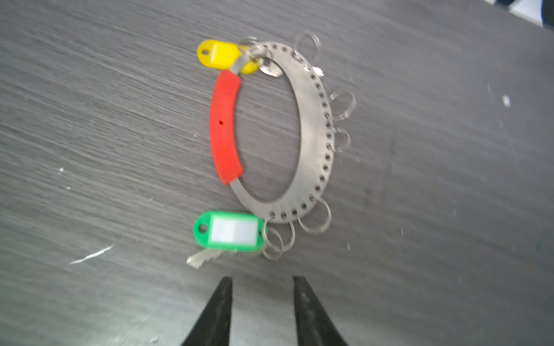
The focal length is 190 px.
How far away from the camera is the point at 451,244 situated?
0.495 ft

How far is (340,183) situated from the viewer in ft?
0.489

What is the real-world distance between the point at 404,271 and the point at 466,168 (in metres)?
0.104

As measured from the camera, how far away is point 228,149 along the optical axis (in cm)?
13.9

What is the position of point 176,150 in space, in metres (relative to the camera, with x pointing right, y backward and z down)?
(-0.063, -0.139, -0.016)

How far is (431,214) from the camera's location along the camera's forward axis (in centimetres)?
15.4

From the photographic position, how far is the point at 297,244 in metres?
0.137

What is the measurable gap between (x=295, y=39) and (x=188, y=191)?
15.0 centimetres

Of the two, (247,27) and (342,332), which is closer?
(342,332)

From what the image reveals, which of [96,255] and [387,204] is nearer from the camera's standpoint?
[96,255]

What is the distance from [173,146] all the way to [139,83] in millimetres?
53

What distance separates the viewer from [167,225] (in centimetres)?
12.9

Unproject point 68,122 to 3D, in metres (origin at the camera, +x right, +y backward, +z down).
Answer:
(-0.135, -0.134, -0.034)

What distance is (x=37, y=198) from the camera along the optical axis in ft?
0.404

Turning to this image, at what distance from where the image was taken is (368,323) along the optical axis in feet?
0.434

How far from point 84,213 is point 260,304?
126mm

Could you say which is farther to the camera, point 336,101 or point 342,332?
point 336,101

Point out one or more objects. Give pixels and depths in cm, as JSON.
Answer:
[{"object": "smooth red sleeve", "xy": [226, 125], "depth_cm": 14.2}, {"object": "silvery key", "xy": [203, 257], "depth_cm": 12.8}]
